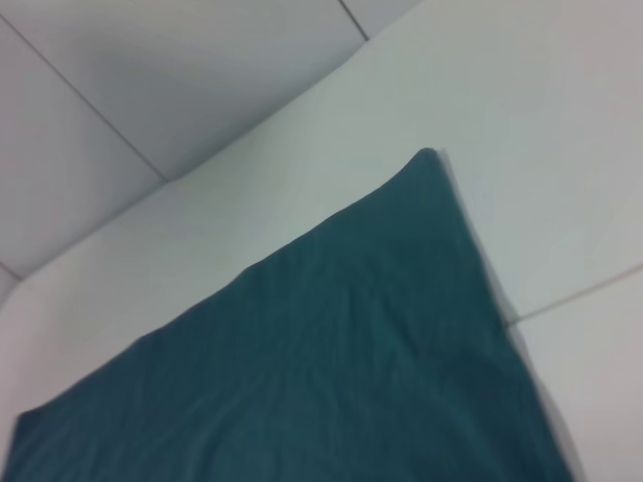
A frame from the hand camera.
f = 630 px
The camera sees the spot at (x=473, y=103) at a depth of 0.563 meters.
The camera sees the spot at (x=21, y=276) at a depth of 1.164 meters.
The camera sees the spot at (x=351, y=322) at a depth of 0.452 meters.
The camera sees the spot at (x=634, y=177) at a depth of 0.377 meters.
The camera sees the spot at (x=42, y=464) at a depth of 0.598 meters.
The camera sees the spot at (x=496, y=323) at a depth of 0.363 meters.
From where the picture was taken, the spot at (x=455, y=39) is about 0.685 meters away.
